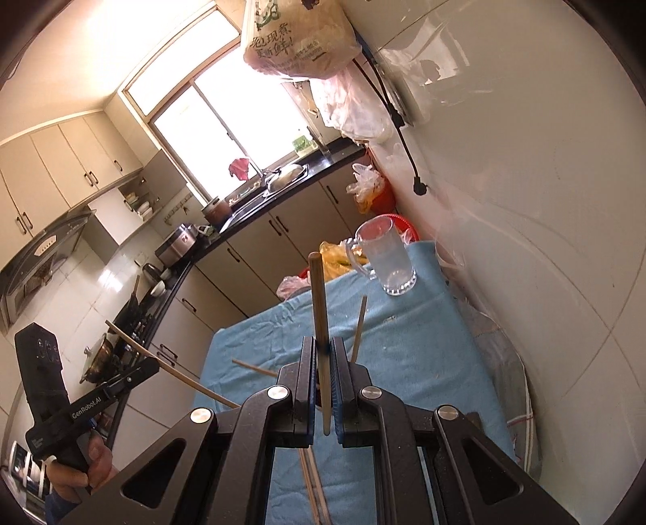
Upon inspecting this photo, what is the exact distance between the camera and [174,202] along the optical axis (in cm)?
192.4

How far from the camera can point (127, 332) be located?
3.902ft

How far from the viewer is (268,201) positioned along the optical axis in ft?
4.924

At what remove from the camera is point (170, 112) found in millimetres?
1513

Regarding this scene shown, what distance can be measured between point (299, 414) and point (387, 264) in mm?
435

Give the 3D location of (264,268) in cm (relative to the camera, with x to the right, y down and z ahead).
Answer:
(-38.5, -7.5, 175.0)

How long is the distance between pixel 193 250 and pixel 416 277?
5.730 feet

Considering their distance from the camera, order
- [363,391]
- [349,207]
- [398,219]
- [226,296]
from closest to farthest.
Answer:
[363,391] < [398,219] < [349,207] < [226,296]

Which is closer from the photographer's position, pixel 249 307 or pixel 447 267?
pixel 447 267

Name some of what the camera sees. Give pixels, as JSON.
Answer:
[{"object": "glass mug", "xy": [386, 259]}]

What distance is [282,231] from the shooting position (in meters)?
1.579

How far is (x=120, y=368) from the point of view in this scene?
100.3 centimetres

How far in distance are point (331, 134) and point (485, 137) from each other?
1685 millimetres

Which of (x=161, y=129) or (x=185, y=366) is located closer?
(x=185, y=366)

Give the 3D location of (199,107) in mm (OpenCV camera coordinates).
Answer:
(-996, -1439, 1527)

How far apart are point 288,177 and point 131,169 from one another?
4.681 feet

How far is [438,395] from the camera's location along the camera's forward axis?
12.55 inches

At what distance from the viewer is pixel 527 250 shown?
0.249m
